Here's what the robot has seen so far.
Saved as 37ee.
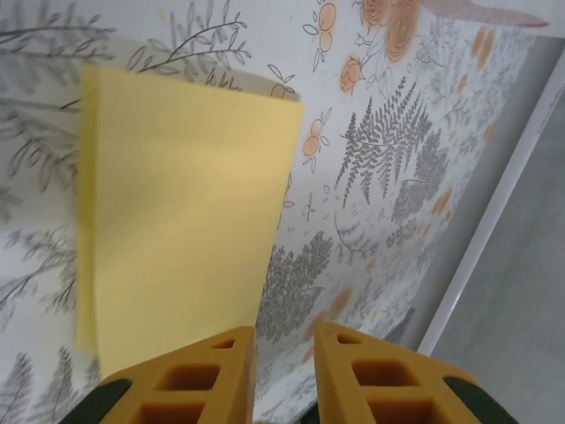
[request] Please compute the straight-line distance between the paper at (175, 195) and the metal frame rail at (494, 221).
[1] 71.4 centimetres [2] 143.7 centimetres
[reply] [1]
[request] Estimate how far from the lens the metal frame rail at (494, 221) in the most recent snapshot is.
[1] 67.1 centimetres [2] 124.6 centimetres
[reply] [1]
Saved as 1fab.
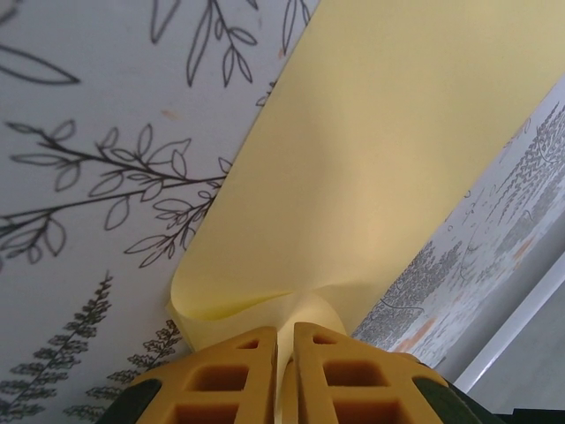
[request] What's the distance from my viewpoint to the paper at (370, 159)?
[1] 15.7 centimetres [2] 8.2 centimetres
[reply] [2]
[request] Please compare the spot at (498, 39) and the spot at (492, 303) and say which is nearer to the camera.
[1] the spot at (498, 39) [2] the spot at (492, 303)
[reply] [1]
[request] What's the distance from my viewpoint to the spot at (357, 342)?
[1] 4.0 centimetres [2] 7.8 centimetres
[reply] [2]
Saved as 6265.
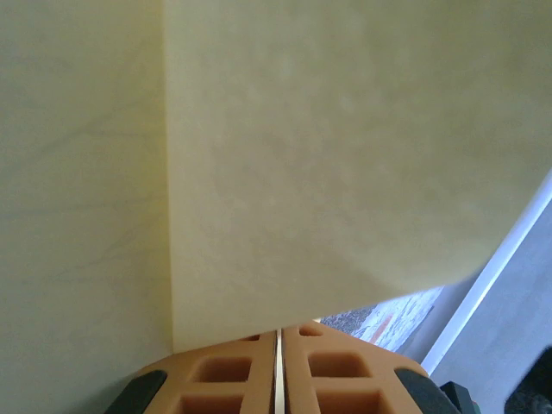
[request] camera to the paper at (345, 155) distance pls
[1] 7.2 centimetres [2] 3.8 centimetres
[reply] [1]
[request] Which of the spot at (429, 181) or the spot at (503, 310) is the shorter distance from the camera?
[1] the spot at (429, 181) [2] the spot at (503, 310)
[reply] [1]
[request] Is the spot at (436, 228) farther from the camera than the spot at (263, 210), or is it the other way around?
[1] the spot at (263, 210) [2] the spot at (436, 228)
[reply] [2]
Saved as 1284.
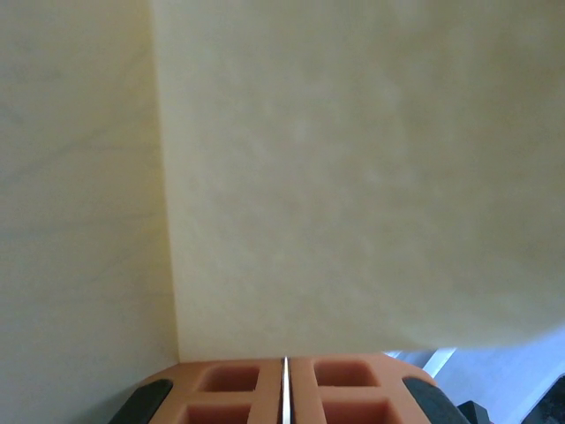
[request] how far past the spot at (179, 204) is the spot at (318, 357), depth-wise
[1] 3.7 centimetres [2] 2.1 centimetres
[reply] [2]
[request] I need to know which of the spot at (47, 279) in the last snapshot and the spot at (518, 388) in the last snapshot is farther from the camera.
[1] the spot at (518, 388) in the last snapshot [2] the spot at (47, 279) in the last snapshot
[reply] [1]
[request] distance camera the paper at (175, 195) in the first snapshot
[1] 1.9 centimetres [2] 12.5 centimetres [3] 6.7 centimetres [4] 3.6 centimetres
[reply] [2]
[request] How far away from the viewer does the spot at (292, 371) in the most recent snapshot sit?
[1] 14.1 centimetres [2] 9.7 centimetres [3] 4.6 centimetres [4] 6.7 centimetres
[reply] [4]
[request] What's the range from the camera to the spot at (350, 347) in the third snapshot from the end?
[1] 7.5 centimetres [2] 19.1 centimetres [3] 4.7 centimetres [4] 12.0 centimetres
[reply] [1]
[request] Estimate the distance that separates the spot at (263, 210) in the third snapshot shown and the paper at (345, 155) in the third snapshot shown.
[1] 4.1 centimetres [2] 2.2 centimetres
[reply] [2]
